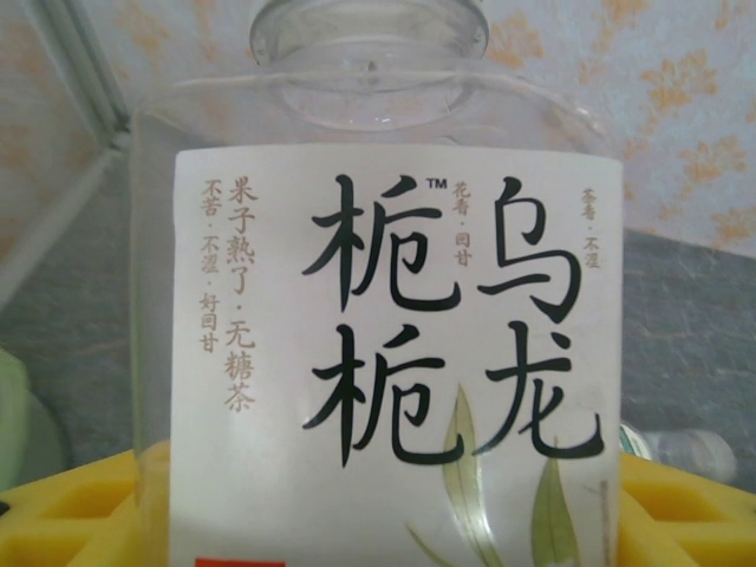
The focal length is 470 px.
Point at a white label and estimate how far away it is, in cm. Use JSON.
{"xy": [397, 312], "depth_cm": 6.0}
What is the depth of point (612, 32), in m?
0.362
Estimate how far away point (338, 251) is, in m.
0.060
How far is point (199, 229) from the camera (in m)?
0.061
